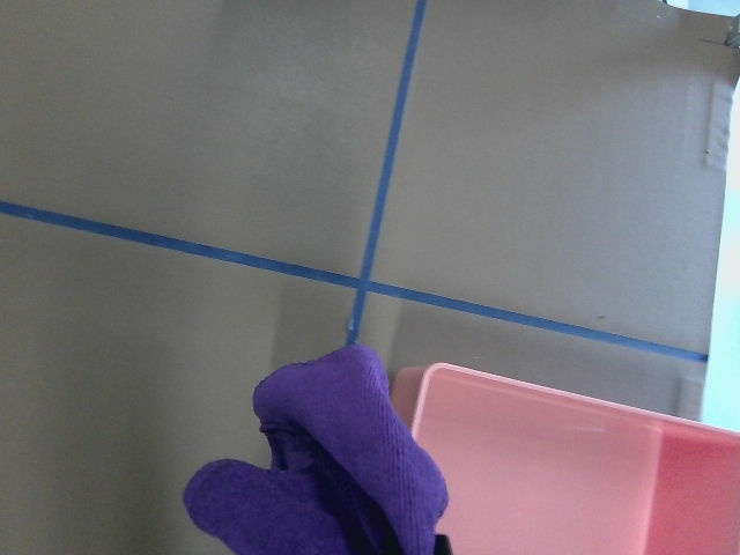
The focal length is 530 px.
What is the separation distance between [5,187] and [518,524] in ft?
1.803

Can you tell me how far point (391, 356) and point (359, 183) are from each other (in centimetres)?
16.9

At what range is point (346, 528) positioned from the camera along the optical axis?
0.198 m

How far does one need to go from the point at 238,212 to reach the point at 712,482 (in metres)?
0.492

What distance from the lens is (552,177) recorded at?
22.26 inches

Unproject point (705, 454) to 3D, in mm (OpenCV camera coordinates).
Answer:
(310, 166, 493)

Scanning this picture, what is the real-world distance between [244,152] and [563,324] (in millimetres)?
361

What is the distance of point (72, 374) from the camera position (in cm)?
43.9

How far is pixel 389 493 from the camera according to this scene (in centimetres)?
18.2

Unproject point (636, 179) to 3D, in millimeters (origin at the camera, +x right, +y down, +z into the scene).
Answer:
(293, -106, 591)

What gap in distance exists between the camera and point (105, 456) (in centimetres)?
44.0

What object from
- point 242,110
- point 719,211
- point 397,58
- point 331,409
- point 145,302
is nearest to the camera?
point 331,409

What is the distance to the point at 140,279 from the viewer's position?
0.458 metres

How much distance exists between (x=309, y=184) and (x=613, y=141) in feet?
1.120

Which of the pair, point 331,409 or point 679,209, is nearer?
point 331,409

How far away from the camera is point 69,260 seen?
17.54 inches

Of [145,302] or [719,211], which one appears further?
[719,211]

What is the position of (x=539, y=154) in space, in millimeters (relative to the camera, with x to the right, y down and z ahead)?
(177, -128, 564)

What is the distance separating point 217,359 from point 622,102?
1.668 ft

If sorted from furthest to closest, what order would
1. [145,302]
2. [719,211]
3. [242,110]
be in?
[719,211] → [242,110] → [145,302]

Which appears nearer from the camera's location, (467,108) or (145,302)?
(145,302)

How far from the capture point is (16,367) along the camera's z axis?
430 millimetres

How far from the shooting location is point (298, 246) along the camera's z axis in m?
0.494
